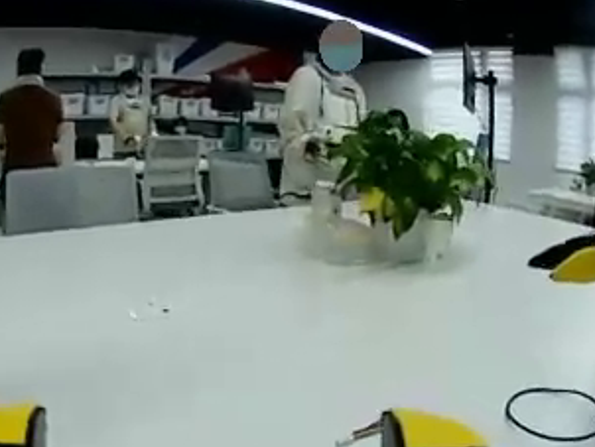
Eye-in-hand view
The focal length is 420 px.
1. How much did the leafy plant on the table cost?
Can't tell from the photo.
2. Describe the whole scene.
A large white table fills the foreground, with a green plant near its far edge and yellow and black gripper parts at the edges of the view. Behind it are grey chairs, several people, and shelves lined with white containers. Bright windows with blinds are on the right, and a strip light runs across the dark ceiling.
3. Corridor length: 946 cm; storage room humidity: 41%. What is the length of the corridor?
946 cm
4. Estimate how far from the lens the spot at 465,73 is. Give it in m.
Around 2.0 m.
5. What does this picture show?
It shows a white table with a leafy green plant on it, in a room with chairs, shelves and a few people in the background.
